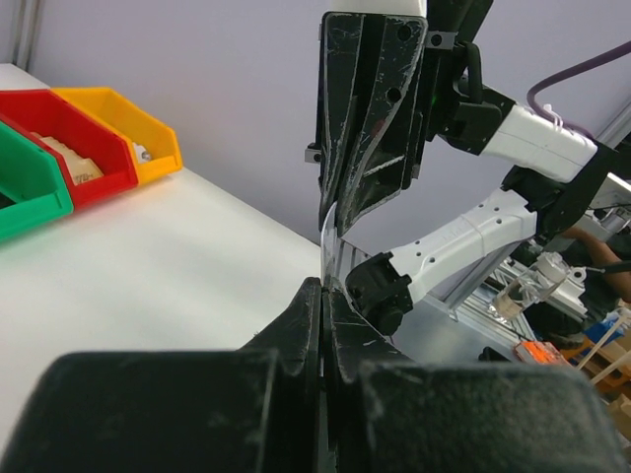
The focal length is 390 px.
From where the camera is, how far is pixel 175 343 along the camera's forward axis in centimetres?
43.5

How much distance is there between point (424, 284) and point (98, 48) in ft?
2.455

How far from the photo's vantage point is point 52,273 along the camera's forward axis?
16.56 inches

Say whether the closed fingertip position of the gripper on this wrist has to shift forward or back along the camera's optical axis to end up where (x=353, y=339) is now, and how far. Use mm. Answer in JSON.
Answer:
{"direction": "back", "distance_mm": 63}

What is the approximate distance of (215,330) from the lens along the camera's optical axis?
0.478 m

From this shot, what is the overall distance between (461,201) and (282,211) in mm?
377

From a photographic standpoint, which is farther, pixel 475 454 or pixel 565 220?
pixel 565 220

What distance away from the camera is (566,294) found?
4.117 feet

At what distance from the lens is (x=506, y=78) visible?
662mm

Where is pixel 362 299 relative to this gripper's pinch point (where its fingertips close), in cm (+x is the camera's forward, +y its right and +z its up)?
(34.7, 5.3, -6.1)

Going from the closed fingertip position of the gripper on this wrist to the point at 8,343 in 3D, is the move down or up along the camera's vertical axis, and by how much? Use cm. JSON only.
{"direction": "down", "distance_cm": 7.7}

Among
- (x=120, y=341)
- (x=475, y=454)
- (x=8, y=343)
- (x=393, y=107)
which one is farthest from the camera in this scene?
(x=120, y=341)

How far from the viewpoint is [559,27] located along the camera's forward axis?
2.029 ft

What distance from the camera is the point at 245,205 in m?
0.762

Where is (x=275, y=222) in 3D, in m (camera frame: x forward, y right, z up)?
(0.771, -0.090, 0.030)

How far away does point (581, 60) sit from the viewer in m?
0.635

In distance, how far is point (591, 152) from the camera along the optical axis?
0.438 m

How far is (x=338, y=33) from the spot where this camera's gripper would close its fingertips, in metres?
0.145

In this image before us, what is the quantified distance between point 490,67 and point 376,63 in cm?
55.5

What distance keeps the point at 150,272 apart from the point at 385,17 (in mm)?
421

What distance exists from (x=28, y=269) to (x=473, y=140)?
0.469m

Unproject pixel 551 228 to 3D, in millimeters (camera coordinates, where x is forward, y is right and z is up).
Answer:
(498, 301, 12)

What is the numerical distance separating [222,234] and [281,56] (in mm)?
344

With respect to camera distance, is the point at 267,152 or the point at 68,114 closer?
the point at 68,114

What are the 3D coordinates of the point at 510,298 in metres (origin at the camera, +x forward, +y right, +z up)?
(0.985, 0.488, -0.157)

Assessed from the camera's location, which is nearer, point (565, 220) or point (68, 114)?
point (565, 220)

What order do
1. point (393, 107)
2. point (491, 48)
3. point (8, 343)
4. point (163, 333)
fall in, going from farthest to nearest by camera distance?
point (491, 48) → point (163, 333) → point (8, 343) → point (393, 107)
